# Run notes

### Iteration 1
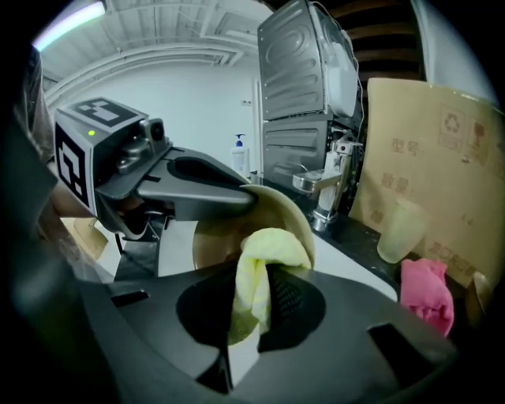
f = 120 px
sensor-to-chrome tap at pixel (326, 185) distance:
0.17 m
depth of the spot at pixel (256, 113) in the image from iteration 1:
2.00 m

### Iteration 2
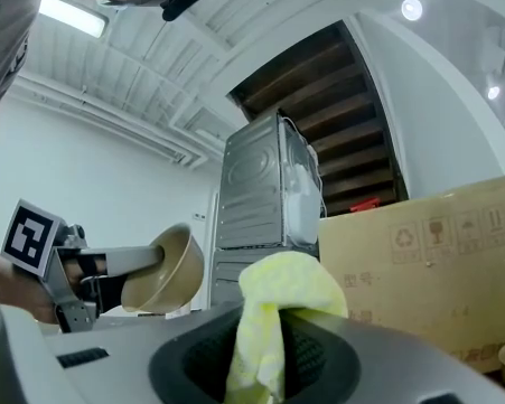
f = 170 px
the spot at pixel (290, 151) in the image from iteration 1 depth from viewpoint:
0.64 m
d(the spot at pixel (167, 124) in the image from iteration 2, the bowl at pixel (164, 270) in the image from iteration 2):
2.35 m
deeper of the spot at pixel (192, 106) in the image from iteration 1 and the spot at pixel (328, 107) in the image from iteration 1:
The spot at pixel (192, 106) in the image from iteration 1
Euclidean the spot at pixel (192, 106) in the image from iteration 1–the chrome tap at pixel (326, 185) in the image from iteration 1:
2.24 m
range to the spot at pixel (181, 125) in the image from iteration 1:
1.53 m
